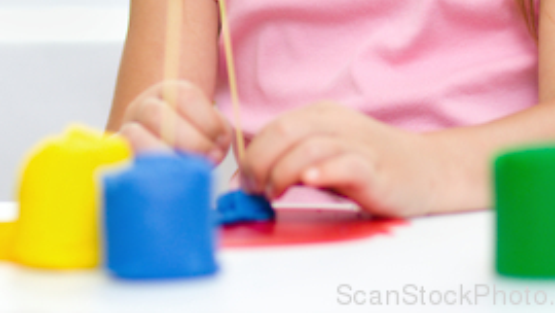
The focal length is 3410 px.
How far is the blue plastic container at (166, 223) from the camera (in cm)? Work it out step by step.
Edge pixels: (159, 152), (159, 279)
Actual span: about 6.0 cm
Apparent span = 279 - 152 = 127 px
Distance = focal length * actual span / apparent span = 3410 * 6.0 / 127 = 161.1 cm
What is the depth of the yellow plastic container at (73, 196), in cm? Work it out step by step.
Edge pixels: (86, 127), (44, 268)
Actual span: about 7.1 cm
Apparent span = sqrt((86 - 44)^2 + (268 - 127)^2) = 147 px
Distance = focal length * actual span / apparent span = 3410 * 7.1 / 147 = 164.7 cm
